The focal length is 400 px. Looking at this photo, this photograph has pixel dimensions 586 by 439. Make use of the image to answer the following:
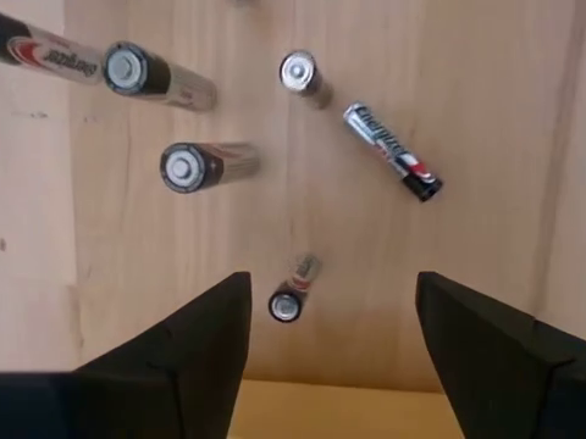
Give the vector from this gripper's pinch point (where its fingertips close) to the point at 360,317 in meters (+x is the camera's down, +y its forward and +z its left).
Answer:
(0.020, 0.050, -0.014)

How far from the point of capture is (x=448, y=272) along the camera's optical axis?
0.491ft

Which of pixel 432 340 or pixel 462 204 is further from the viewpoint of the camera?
pixel 462 204

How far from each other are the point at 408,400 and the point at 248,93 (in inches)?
5.26

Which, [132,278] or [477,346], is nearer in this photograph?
[477,346]

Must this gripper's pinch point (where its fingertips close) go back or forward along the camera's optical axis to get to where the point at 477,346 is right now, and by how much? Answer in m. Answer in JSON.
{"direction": "back", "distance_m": 0.033}

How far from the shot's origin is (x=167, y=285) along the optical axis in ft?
0.567

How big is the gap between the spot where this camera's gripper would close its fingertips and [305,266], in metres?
0.049

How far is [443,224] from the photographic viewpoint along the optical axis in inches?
5.80

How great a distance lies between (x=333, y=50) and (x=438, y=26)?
0.123 ft

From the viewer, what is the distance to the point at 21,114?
0.173m

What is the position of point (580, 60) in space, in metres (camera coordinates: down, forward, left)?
(-0.054, 0.131, -0.098)

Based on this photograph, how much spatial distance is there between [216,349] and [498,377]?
5.2 cm

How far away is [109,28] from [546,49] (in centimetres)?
16.3

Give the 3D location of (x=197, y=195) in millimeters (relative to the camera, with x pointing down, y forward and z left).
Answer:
(-10, 164, 39)

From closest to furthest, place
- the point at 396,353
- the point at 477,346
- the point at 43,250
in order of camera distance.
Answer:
1. the point at 477,346
2. the point at 396,353
3. the point at 43,250

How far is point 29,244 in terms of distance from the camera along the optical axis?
0.182m

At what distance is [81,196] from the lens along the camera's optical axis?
174mm

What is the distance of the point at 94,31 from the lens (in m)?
0.161

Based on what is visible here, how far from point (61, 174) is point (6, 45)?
0.215ft

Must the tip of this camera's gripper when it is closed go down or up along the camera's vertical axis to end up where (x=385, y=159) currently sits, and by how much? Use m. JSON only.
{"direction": "up", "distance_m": 0.042}

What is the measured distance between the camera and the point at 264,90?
152mm

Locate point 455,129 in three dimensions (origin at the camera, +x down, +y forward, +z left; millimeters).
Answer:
(-32, 141, -59)

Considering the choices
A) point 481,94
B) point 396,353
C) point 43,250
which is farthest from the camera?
point 43,250

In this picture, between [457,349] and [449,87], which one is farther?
[449,87]

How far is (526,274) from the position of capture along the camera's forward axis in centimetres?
14.4
